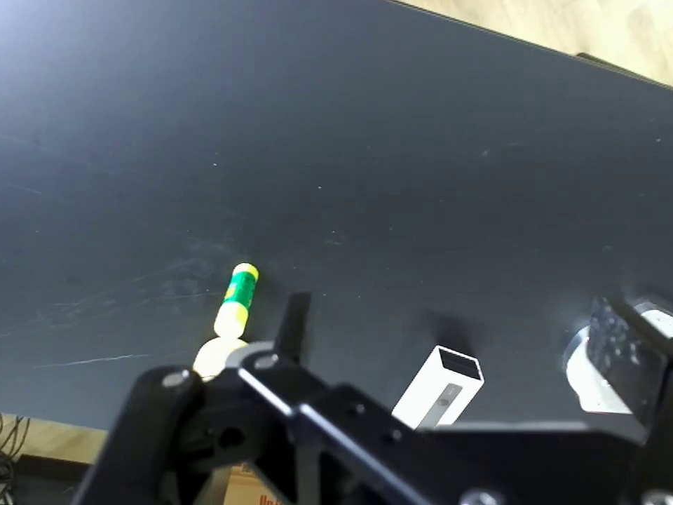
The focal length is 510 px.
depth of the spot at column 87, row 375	0.754 m
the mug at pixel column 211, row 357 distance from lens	0.672 m
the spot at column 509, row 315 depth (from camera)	0.698 m
